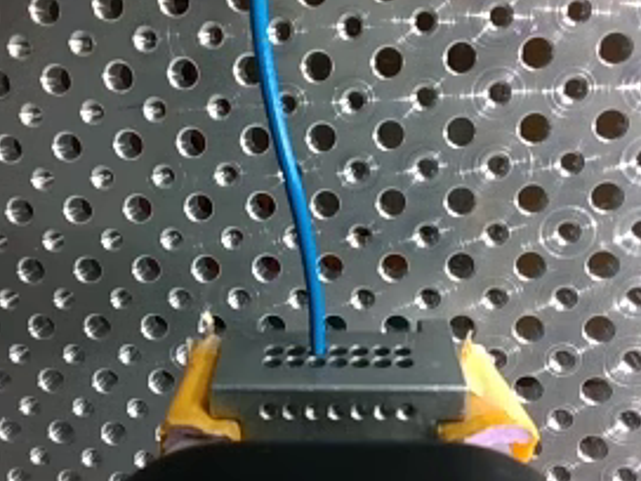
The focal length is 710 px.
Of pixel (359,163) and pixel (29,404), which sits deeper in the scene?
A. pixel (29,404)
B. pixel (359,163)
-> A
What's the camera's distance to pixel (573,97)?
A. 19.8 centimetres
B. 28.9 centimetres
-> A
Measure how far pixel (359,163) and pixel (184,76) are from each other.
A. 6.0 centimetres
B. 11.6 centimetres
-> A
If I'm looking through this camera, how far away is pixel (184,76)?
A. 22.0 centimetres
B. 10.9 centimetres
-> A
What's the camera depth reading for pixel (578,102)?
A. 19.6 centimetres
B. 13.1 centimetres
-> A
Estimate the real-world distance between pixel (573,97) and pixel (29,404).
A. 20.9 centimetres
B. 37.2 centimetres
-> A
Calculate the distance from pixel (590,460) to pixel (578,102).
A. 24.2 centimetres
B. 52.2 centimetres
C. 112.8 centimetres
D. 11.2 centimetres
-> D
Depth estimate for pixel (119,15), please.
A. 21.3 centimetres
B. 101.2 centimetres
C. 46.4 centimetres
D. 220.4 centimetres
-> A
